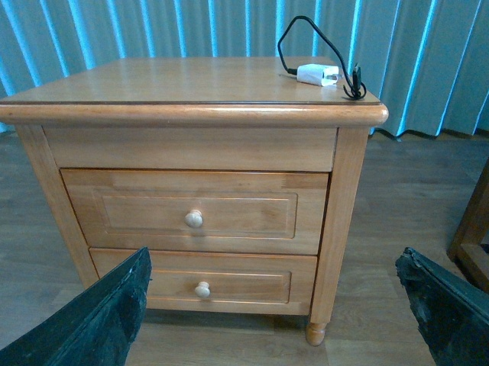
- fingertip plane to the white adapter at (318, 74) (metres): 0.354
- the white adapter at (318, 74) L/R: right
